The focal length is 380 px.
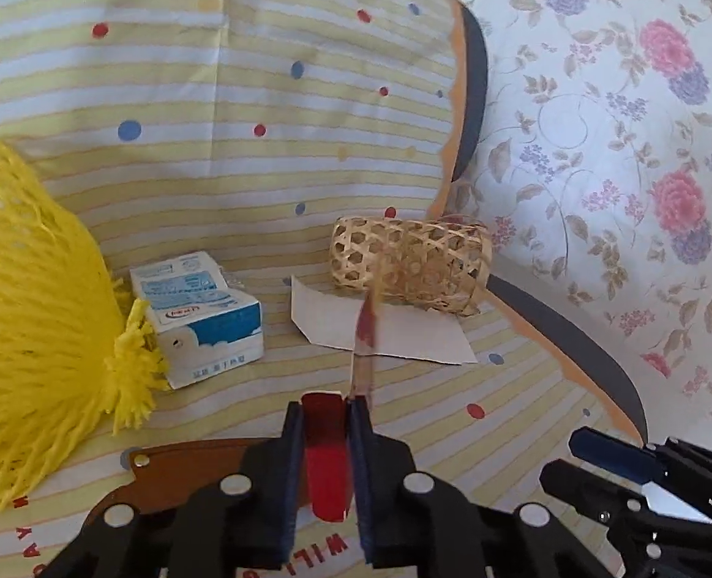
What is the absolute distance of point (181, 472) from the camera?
139 millimetres

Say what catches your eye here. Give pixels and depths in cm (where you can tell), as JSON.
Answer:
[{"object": "white paper", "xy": [387, 333], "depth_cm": 30.9}, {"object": "flat red Ultraman packet", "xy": [326, 461], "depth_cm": 12.0}, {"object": "yellow foam net", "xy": [8, 326]}, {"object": "small blue-and-white carton", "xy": [198, 314], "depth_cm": 19.5}]

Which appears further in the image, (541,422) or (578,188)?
(578,188)

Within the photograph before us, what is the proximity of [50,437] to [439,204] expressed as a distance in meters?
0.439

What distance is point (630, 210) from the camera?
0.515 metres

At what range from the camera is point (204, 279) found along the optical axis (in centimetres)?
25.5

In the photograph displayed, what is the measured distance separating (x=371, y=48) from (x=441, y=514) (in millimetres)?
353

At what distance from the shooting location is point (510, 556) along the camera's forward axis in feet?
0.192

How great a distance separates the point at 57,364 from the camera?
0.399 feet

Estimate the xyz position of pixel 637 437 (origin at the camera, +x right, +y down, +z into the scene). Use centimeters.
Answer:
(27.6, 13.2, 26.8)

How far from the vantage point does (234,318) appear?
0.676 ft

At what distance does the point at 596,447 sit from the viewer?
16.0 cm

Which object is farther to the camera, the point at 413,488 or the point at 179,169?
the point at 179,169

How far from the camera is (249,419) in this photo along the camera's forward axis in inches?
7.49

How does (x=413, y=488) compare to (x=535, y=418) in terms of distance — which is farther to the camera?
(x=535, y=418)

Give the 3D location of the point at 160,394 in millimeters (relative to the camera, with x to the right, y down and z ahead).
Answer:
(-111, 59, 189)

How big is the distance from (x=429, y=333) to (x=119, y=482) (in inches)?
10.45

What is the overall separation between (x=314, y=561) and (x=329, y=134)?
308mm
